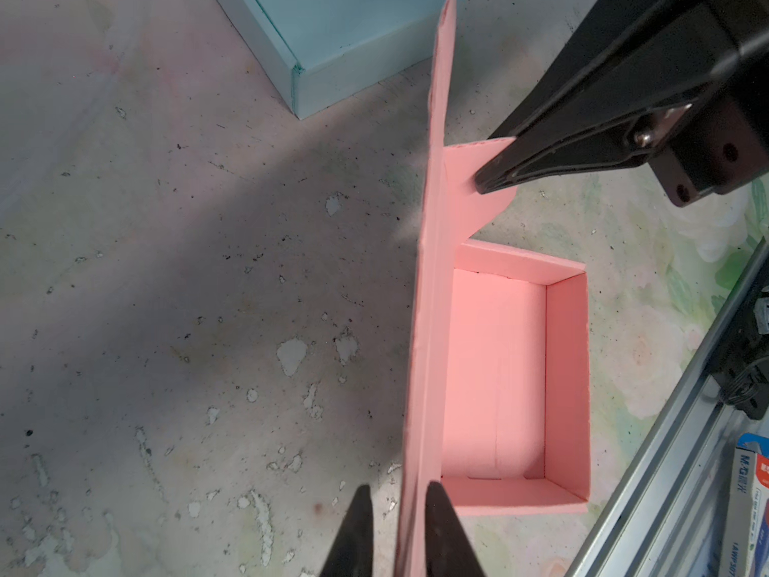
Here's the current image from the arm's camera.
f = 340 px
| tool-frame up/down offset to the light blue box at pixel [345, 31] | 133 millimeters up. |
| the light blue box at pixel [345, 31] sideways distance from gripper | 30 millimeters left. |
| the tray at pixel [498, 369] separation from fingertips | 182 millimeters. |
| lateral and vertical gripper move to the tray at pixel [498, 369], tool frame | 79 millimeters right, 72 millimeters down. |
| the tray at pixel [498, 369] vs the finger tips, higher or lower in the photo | Higher. |
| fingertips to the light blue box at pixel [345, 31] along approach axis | 206 millimeters. |
